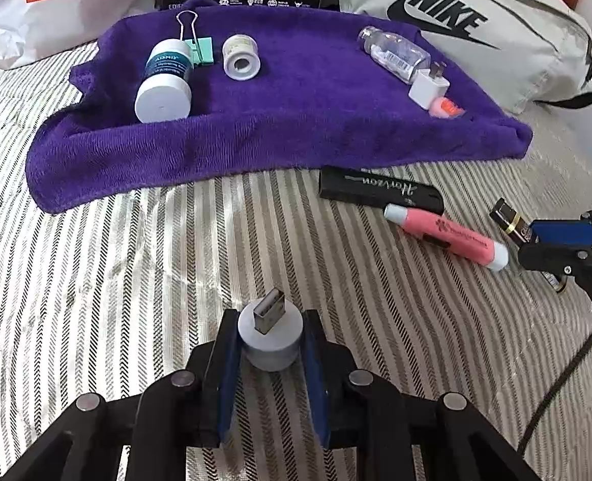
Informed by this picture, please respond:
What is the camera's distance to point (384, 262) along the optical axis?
6.28 inches

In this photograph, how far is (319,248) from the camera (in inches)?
6.23

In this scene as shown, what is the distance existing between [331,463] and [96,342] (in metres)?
0.114

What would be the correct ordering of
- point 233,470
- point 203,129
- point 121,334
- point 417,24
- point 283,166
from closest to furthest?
1. point 233,470
2. point 121,334
3. point 203,129
4. point 283,166
5. point 417,24

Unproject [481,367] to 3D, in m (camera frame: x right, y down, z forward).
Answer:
(0.100, 0.067, 0.135)

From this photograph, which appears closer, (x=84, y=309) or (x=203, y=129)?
(x=84, y=309)

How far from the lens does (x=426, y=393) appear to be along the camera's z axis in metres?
0.125

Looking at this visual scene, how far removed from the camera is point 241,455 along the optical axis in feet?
0.332

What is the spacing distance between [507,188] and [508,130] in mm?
49

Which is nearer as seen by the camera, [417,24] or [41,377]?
[41,377]

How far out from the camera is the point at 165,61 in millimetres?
167

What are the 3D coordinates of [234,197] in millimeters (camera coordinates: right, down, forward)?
(-33, -24, 167)

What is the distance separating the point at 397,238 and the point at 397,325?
51mm

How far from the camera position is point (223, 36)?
0.260 meters

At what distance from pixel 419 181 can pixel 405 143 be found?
30 mm

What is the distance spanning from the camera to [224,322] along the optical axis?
0.336 feet

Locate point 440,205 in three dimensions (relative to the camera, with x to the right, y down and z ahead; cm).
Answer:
(8.9, -2.1, 17.7)

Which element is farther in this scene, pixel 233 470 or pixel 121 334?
pixel 121 334

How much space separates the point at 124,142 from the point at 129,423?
12.7cm

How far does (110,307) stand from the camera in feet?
0.403

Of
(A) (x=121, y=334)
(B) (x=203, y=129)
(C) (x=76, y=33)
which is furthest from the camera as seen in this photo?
(C) (x=76, y=33)

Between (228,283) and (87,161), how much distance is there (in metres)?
0.097

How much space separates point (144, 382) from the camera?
109 mm
